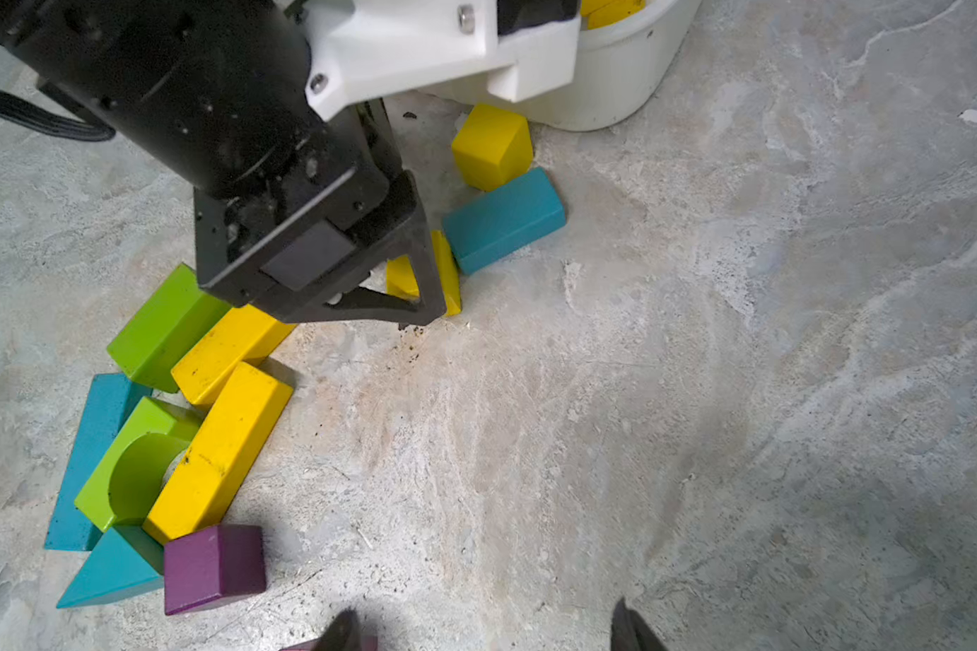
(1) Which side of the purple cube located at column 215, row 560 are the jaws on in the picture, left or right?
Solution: Right.
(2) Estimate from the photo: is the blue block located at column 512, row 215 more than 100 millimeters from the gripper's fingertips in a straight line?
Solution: Yes.
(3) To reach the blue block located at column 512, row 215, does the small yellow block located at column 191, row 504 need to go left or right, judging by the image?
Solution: Right.
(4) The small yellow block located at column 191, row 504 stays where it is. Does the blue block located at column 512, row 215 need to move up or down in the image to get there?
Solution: Down.
